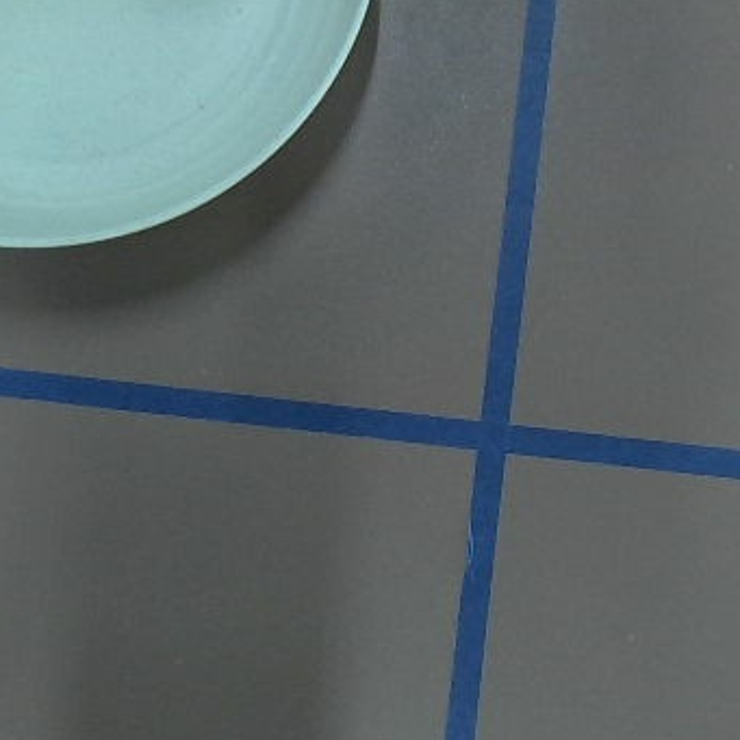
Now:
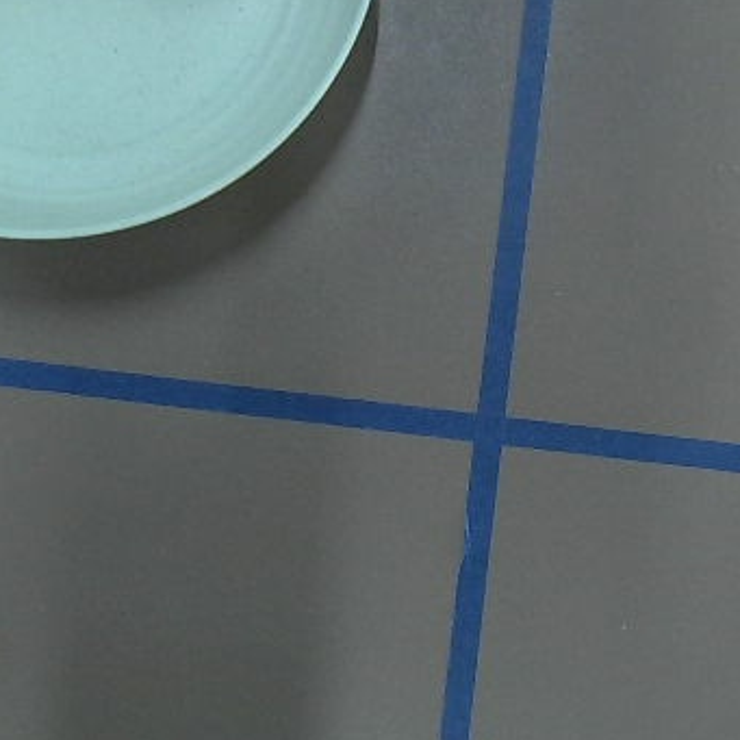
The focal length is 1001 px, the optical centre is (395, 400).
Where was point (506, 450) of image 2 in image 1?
[510, 458]
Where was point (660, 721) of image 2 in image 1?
[668, 733]
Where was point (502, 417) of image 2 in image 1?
[506, 425]
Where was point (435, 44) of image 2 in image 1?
[436, 44]
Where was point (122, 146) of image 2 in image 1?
[119, 152]
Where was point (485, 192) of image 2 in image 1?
[488, 195]
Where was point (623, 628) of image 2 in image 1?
[631, 639]
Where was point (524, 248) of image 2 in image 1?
[528, 252]
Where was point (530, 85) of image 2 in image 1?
[534, 86]
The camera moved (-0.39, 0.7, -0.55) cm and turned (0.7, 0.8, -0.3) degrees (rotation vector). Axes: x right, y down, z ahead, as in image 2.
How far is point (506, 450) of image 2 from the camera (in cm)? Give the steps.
In image 1: (510, 458)
Lens distortion: small
Corrected for the turn = (510, 458) rotated by (-0.7, -0.8, 0.3) degrees = (496, 471)
Shift in y = 471 − 450 = 21 px
Pixels from centre = 471 − 400 = 71 px
Depth = (focal length × move down − pixels from centre × move ahead) / shift = (1001 × 0.7 − 71 × (-0.55)) / 21 = (700.7 − (-39.05)) / 21 = 739.75 / 21 = 35.2 cm
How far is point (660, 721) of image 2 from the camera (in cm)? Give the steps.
In image 1: (668, 733)
Lens distortion: small
Corrected for the turn = (668, 733) rotated by (-0.7, -0.8, 0.3) degrees = (652, 747)
Shift in y = 747 − 721 = 26 px
Pixels from centre = 747 − 400 = 347 px
Depth = (focal length × move down − pixels from centre × move ahead) / shift = (1001 × 0.7 − 347 × (-0.55)) / 26 = (700.7 − (-190.85)) / 26 = 891.55 / 26 = 34.3 cm
